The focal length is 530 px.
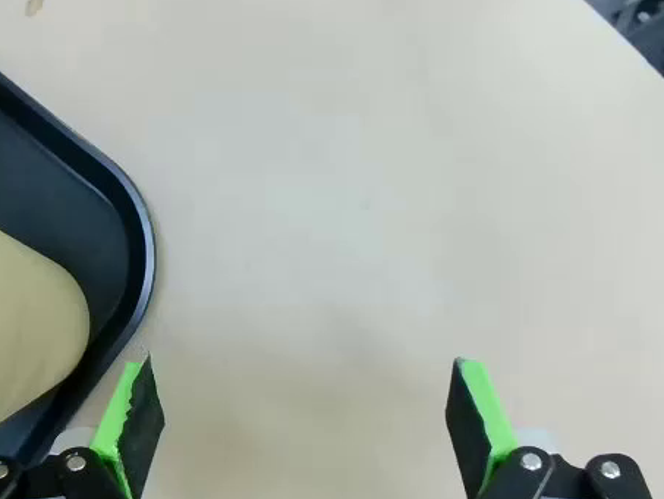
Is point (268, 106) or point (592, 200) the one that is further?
point (592, 200)

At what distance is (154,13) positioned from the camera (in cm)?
25.3

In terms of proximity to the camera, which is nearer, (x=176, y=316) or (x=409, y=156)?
(x=176, y=316)

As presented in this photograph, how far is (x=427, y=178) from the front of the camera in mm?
272

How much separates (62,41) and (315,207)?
162mm

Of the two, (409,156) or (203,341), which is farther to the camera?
(409,156)

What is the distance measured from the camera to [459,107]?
0.281 metres

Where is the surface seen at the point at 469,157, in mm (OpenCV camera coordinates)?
(75, -49, 279)

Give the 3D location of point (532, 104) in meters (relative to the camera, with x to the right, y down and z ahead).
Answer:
(0.120, -0.084, 0.292)

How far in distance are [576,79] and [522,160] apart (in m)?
0.077

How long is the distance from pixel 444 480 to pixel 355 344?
0.292ft

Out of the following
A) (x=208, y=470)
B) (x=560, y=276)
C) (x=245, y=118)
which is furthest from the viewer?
(x=560, y=276)

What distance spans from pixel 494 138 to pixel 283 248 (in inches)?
5.24

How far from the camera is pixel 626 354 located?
0.288 m

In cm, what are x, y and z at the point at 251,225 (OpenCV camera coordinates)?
(-3.8, -1.1, 25.1)

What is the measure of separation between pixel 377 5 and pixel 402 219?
12.4 cm

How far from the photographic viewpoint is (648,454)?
28.6 centimetres

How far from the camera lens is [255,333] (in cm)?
24.6

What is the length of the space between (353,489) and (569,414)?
130mm

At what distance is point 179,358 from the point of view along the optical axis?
0.238 m

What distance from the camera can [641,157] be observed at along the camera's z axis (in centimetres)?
30.7

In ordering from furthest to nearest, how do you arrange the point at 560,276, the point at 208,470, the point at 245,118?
the point at 560,276 → the point at 245,118 → the point at 208,470

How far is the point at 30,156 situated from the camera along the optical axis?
229mm
